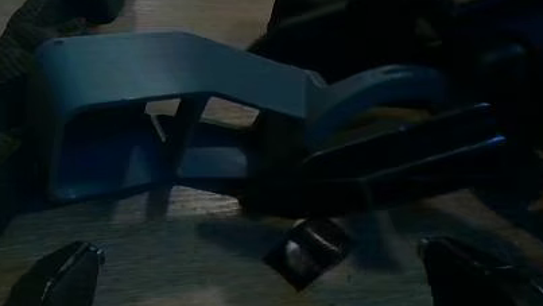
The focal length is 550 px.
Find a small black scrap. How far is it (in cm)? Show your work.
Pixel: (311, 251)
Edges: (289, 230), (329, 270)
Size in pixels = √((329 − 289)² + (270 − 230)²) = 57 px
Actual size ≈ 1.9 cm
Distance from the camera = focal length × actual size ÷ size in pixels = 550 × 1.9 ÷ 57 = 18.3 cm
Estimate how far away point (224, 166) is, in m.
0.18
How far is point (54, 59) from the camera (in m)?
0.14
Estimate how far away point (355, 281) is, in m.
0.18
